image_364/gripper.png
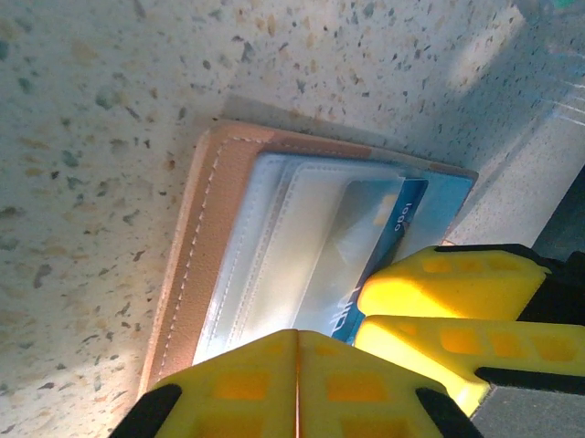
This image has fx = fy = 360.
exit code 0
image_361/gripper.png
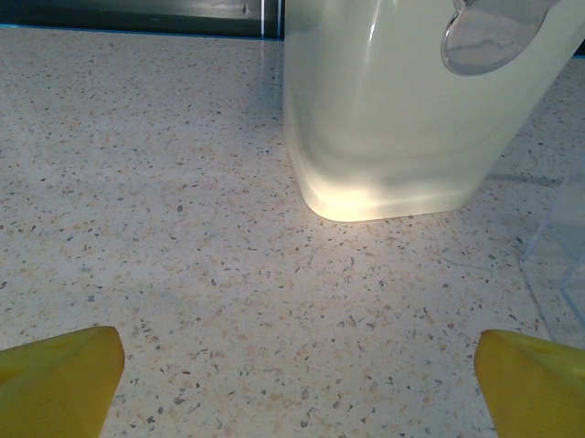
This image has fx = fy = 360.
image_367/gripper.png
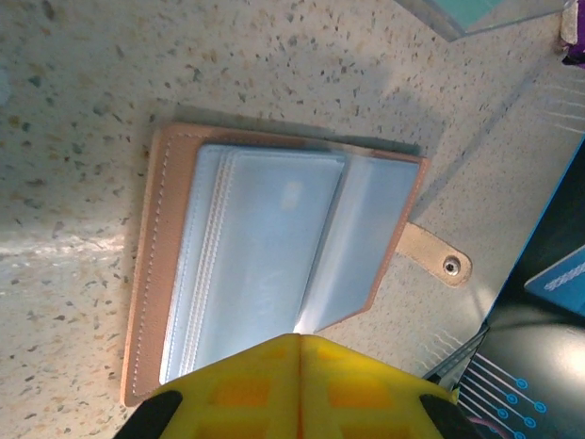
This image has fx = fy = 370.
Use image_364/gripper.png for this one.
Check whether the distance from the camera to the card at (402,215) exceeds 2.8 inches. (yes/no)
Yes.
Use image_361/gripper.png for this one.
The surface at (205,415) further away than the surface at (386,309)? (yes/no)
No.
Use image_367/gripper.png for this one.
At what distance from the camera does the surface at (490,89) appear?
Around 9 inches.
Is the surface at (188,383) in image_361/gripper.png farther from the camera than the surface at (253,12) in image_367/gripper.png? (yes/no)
Yes.
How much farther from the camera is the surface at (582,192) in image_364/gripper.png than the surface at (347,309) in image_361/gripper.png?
14 inches.
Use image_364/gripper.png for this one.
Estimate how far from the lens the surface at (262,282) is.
Around 4 inches.
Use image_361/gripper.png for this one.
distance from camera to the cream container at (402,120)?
Around 6 inches.
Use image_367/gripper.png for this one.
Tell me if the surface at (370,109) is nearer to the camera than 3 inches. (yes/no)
No.
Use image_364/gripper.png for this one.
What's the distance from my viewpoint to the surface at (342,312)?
Around 5 inches.
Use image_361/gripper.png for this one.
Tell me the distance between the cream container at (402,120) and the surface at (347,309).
Around 4 inches.
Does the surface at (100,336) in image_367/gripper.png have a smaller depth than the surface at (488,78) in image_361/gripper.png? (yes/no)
Yes.
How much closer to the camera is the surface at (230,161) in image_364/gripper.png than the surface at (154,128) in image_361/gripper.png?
8 inches.
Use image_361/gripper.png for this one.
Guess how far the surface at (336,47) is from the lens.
Around 6 inches.
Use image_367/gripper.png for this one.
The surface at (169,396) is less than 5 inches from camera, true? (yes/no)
Yes.
